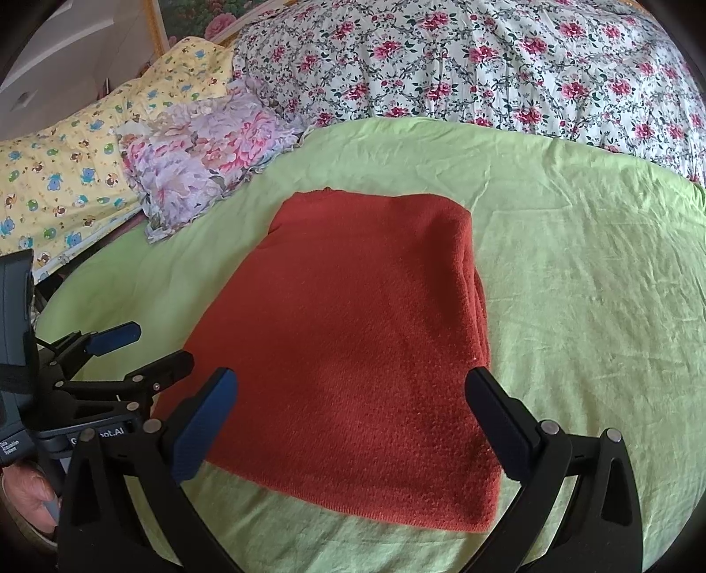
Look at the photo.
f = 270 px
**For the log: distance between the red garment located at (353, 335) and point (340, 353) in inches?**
0.6 inches

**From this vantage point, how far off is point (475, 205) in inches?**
11.9 inches

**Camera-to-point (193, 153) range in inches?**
16.6 inches

